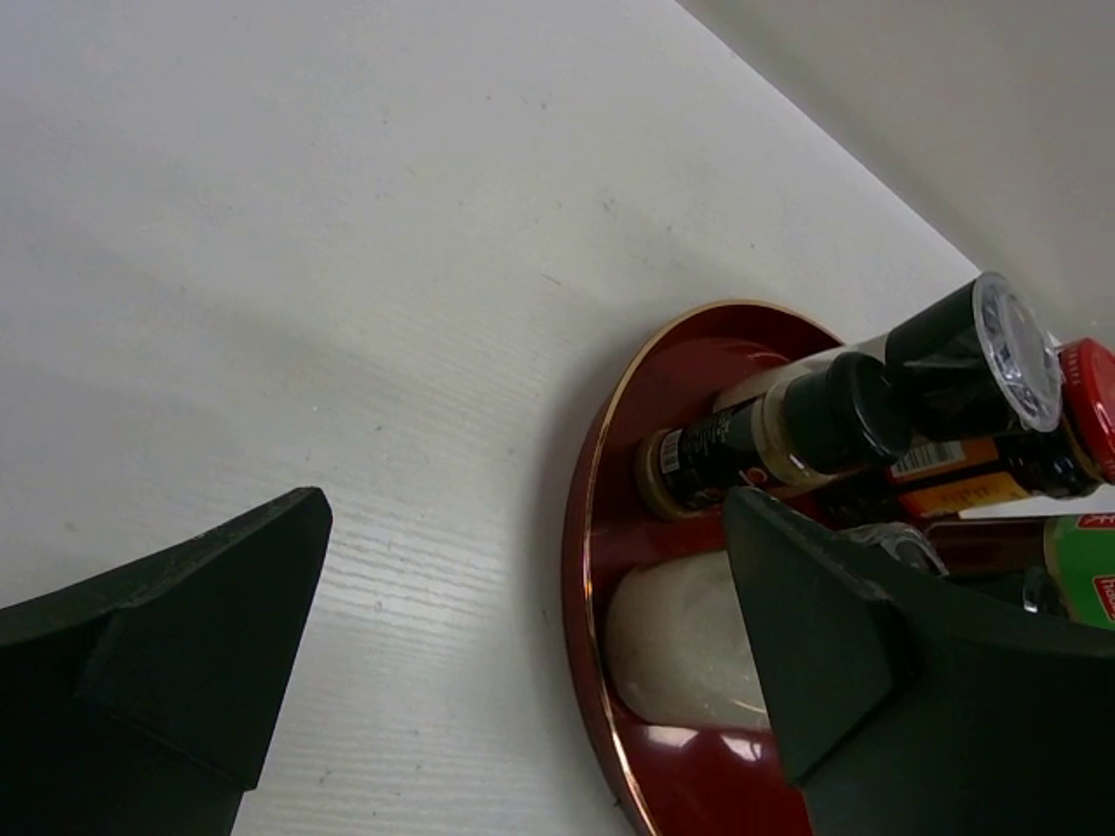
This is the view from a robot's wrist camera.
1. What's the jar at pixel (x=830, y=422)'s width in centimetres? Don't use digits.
four centimetres
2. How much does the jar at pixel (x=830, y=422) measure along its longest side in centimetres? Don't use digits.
eleven centimetres
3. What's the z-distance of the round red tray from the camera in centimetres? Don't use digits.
twenty-six centimetres
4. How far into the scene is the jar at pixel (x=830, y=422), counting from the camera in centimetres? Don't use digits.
twenty-two centimetres
